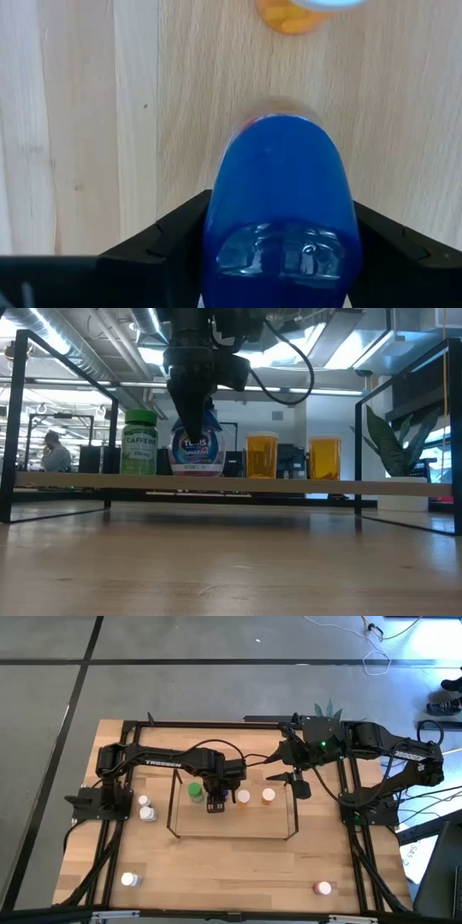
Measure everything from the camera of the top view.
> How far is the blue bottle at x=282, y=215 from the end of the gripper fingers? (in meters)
0.043
